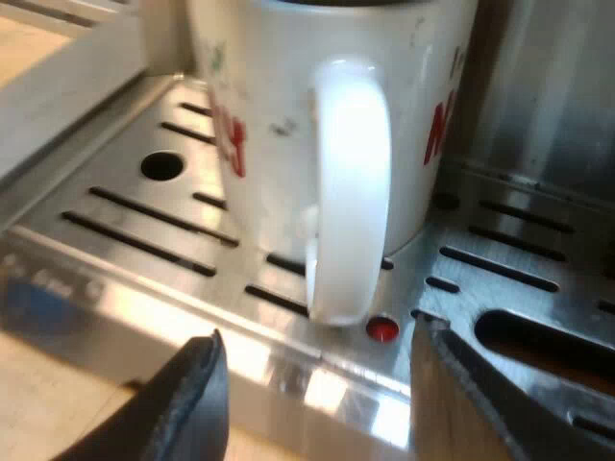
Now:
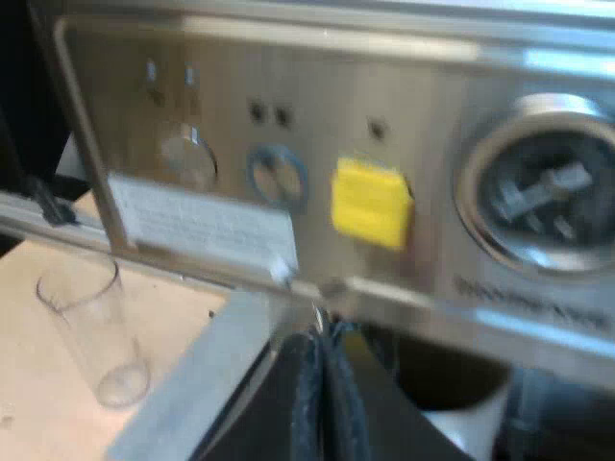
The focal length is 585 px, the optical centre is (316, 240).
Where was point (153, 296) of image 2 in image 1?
[24, 48]
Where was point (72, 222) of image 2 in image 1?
out of view
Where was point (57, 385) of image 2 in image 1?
out of view
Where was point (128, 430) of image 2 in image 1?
out of view
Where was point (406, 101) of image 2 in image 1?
out of view
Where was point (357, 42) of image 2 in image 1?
out of view
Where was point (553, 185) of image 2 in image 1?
out of view
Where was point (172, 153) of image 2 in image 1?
out of view
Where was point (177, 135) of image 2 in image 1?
out of view
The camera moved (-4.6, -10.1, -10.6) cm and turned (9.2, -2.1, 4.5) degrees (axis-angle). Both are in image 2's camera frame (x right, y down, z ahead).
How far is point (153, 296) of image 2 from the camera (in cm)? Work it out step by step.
Same point in image 1: (24, 48)
Lens distortion: small
With the camera's turn undone = (24, 48) rotated by (-9.2, 2.1, -4.5) degrees = (50, 171)
Disparity in y = 171 - 296 = -125 px
Pixels from centre = 171 - 240 = -69 px
Depth = (focal length * move down - pixels from centre * move ahead) / disparity = (585 * (-10.1) - (-69) * (-10.6)) / (-125) = (-5908.5 - 731.4) / (-125) = -6639.9 / (-125) = 53.1 cm
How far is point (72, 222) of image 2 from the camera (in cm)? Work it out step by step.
Same point in image 1: out of view, so can't triangulate
Depth ~ 65.0 cm
